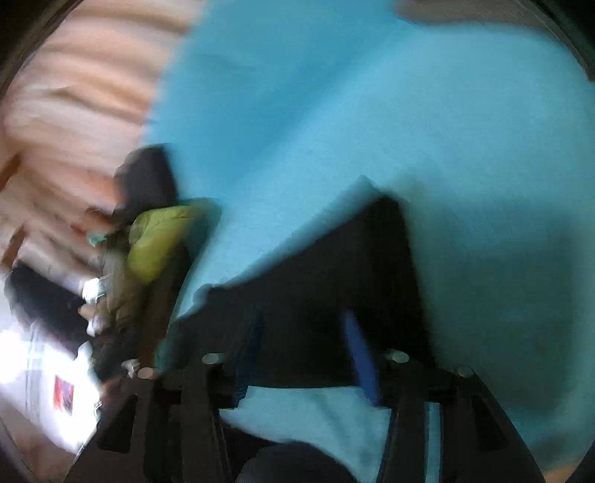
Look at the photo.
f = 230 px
Depth reading at the spot at pixel (224, 152)? Tell me briefly. Answer: Its depth is about 62.7 cm.
I'm trying to tell which is farther from the camera, the spot at pixel (279, 104) or the spot at pixel (334, 203). Tell me briefly. Answer: I think the spot at pixel (279, 104).
Give me the range from the camera to the spot at pixel (483, 268). Tell me briefly. Answer: 7.6 cm or so.
Is the spot at pixel (194, 276) or the spot at pixel (278, 140) the nearer one? Tell me briefly. Answer: The spot at pixel (278, 140) is the nearer one.
From the camera, how far is the spot at pixel (133, 282)? Tell me briefly. Answer: I'd say 64.4 cm.
